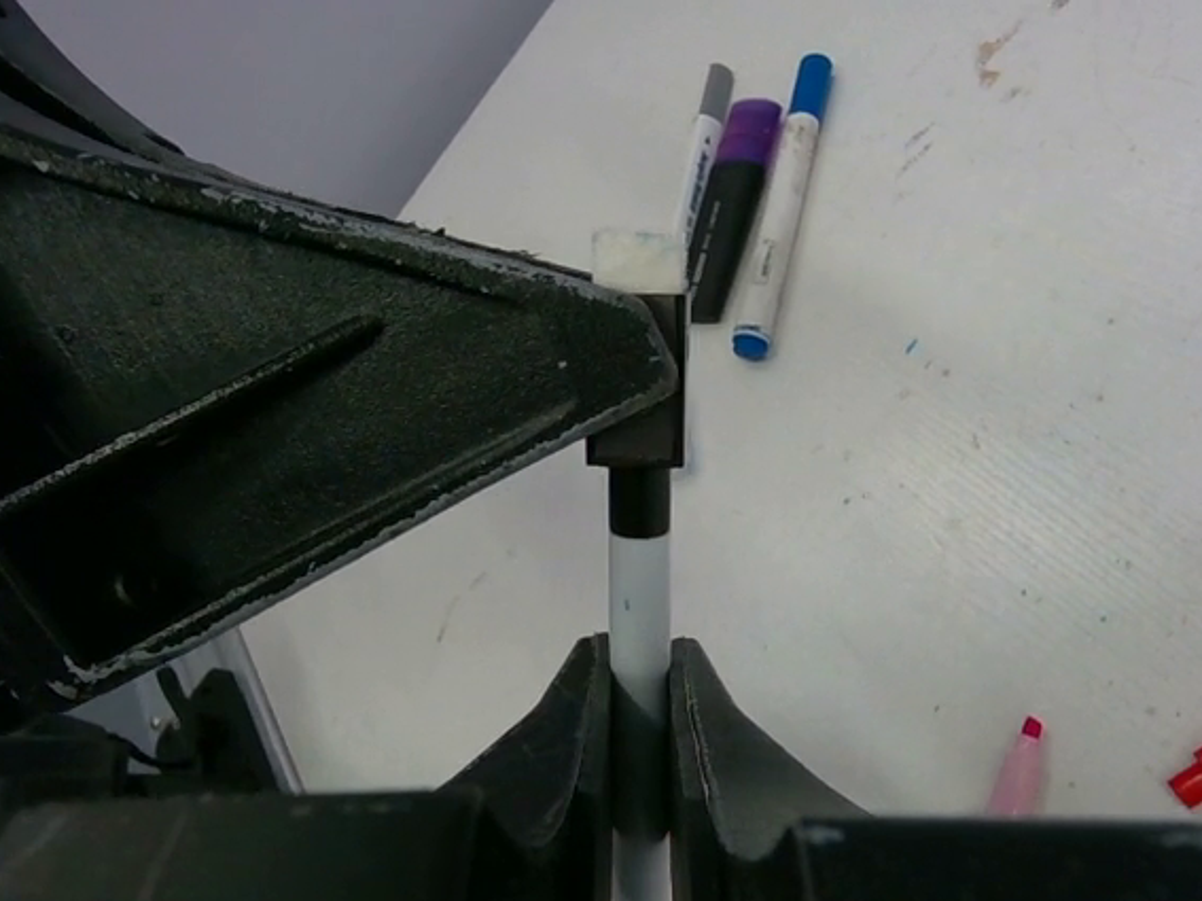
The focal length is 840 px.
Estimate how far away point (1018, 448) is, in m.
0.28
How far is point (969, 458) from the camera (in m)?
0.29
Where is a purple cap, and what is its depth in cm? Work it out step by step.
Location: (751, 126)
Endpoints: (725, 126), (775, 139)
Apparent size = √((775 − 725)² + (139 − 126)²) = 52 px
Physical size ≈ 2.3 cm
Depth = focal length × physical size ÷ apparent size = 840 × 2.3 ÷ 52 = 37.2 cm
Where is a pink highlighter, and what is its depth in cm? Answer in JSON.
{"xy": [1016, 796], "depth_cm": 25.0}
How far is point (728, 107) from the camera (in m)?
0.40
